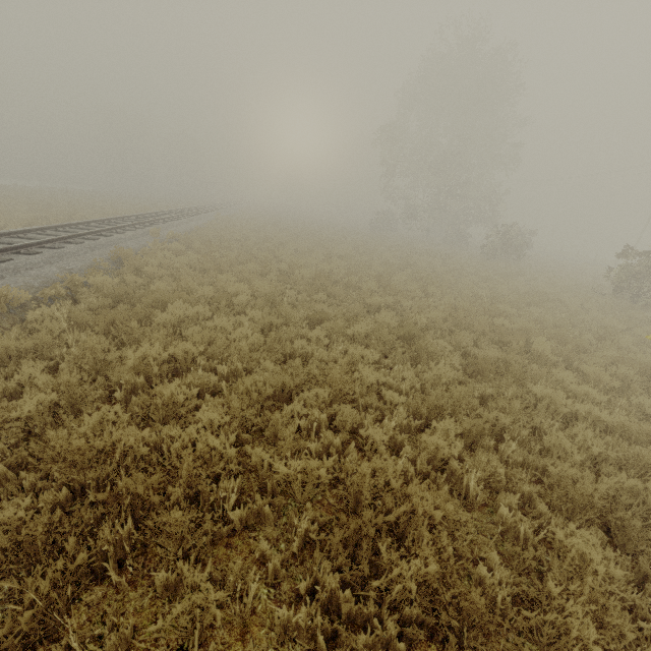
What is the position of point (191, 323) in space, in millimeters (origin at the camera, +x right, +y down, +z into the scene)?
(-2926, -33, 7121)

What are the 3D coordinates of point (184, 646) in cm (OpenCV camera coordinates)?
(-106, 242, 245)

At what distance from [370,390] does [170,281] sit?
287 inches

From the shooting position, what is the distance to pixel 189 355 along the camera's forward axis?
5691 mm

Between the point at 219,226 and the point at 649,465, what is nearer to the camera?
the point at 649,465

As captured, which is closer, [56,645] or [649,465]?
[56,645]

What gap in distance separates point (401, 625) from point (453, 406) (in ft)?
10.6

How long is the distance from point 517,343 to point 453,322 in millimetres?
1733

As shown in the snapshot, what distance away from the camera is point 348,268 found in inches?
618

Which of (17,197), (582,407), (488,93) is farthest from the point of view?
(488,93)

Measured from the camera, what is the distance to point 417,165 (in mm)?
33062

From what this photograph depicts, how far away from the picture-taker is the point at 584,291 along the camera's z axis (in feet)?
56.0

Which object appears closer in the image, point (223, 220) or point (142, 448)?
point (142, 448)

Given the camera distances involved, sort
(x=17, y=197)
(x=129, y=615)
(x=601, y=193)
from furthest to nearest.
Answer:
(x=601, y=193) → (x=17, y=197) → (x=129, y=615)

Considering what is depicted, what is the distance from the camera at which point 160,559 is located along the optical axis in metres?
2.98

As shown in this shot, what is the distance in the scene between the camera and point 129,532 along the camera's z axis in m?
2.96

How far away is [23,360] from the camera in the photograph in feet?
16.3

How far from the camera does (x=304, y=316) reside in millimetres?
8555

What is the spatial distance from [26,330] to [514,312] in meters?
13.1

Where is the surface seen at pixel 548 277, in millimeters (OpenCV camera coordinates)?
(13462, -2913, 19625)

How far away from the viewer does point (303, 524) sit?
318cm
